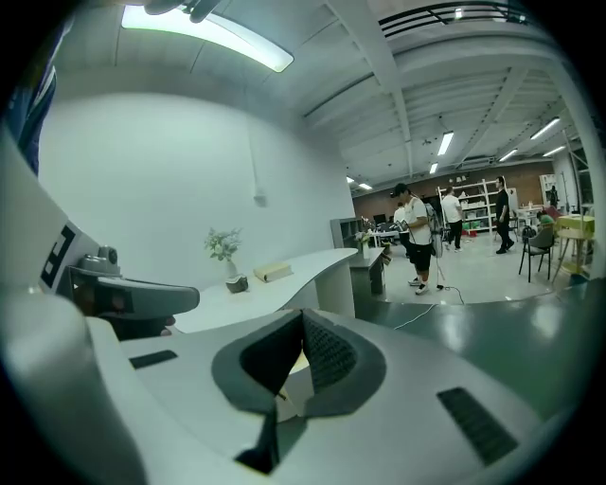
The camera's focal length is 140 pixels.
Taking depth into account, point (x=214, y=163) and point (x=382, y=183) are 505 cm apart.
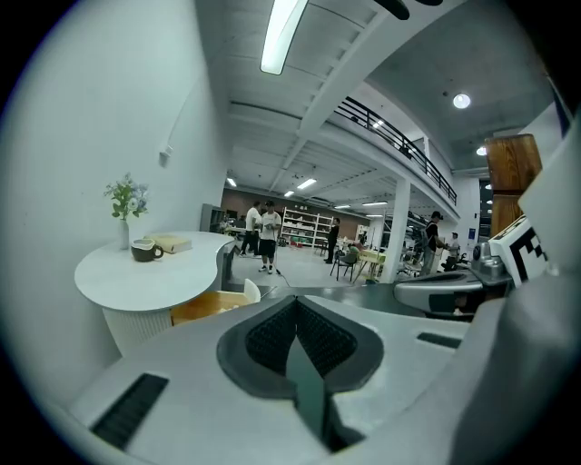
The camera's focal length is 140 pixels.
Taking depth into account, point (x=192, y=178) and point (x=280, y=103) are 154 cm apart.
